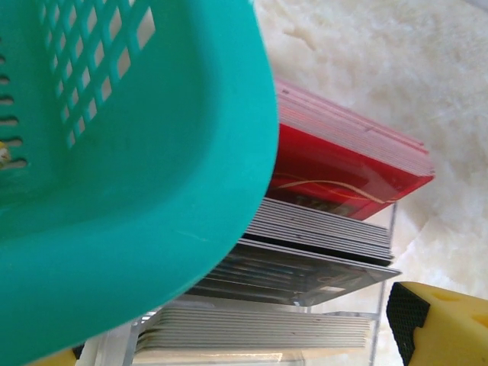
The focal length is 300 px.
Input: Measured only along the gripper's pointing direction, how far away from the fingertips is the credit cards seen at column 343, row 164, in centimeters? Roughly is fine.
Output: In the pointing direction, the distance still to close between the jaws and the credit cards seen at column 343, row 164 is 3 cm.
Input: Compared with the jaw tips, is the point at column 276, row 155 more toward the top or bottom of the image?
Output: The point at column 276, row 155 is closer to the top edge than the jaw tips.
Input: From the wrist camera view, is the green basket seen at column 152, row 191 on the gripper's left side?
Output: yes
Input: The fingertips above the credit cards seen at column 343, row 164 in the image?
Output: No.
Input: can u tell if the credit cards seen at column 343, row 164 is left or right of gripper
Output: Compared with the jaws, the credit cards seen at column 343, row 164 is off to the right.
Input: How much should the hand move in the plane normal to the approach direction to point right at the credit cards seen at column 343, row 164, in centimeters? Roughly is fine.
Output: To center the credit cards seen at column 343, row 164 on the tool axis, the gripper moves 3 cm to the right and 3 cm up.
